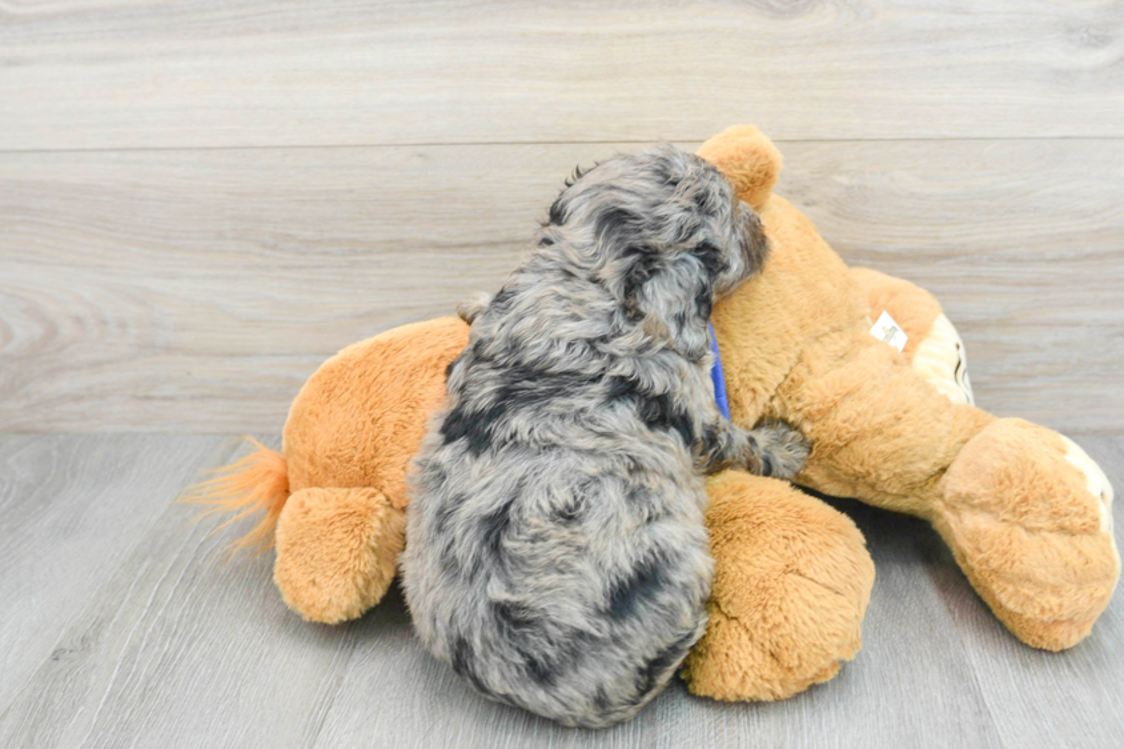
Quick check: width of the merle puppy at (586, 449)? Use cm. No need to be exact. 18 centimetres
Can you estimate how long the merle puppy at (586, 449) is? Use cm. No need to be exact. 29 centimetres
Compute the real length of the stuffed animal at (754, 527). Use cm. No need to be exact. 50 centimetres
